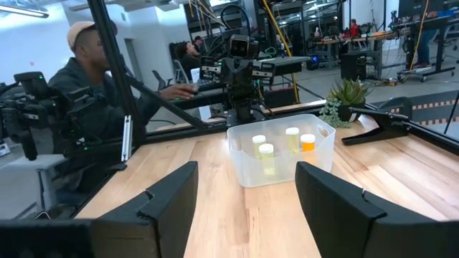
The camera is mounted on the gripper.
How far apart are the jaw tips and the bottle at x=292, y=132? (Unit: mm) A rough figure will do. 396
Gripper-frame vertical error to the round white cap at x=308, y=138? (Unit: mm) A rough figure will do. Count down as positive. 113
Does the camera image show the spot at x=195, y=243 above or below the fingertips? Below.
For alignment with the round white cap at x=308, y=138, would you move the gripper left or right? right
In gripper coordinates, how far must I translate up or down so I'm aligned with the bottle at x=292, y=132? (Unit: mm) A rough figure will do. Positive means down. 119
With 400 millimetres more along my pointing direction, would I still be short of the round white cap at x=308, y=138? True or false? False.
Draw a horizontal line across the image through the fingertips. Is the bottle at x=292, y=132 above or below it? Above.
